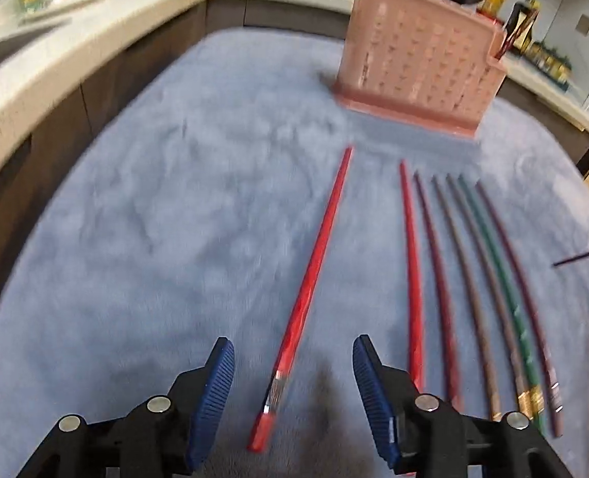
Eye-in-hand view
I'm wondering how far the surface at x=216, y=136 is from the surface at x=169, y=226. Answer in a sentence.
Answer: The vector from the surface at x=169, y=226 to the surface at x=216, y=136 has a length of 10.0 centimeters.
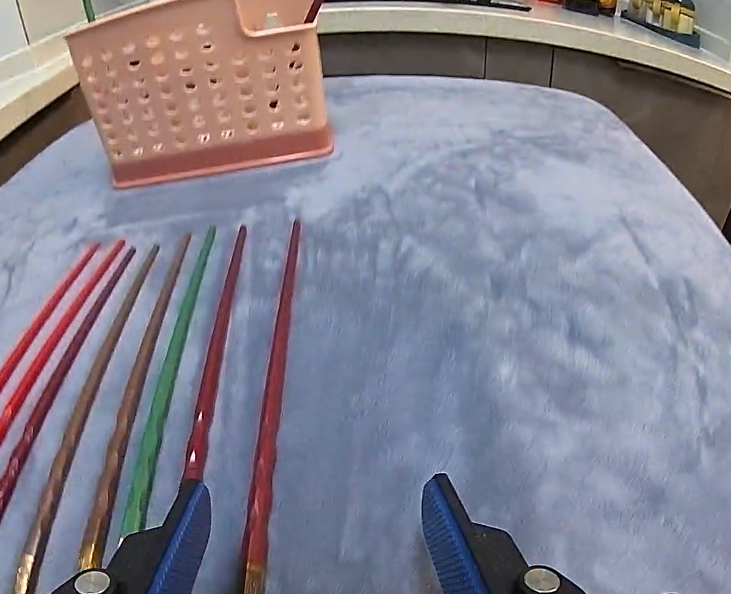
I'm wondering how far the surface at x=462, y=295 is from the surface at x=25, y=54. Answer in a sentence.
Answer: The vector from the surface at x=25, y=54 to the surface at x=462, y=295 has a length of 93.6 centimeters.
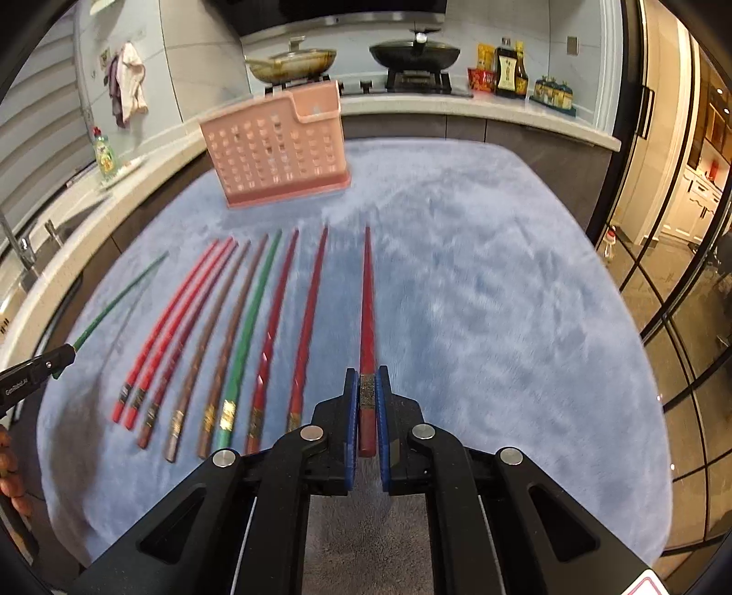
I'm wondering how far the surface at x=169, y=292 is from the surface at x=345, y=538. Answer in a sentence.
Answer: The vector from the surface at x=345, y=538 to the surface at x=169, y=292 has a length of 29.0 centimeters.
